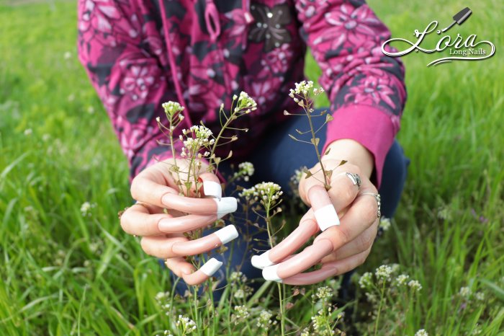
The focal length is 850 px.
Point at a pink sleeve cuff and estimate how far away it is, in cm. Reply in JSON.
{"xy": [363, 132], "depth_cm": 74.4}
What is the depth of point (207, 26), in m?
0.853
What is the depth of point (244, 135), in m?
0.950
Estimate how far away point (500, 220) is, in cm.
94.0
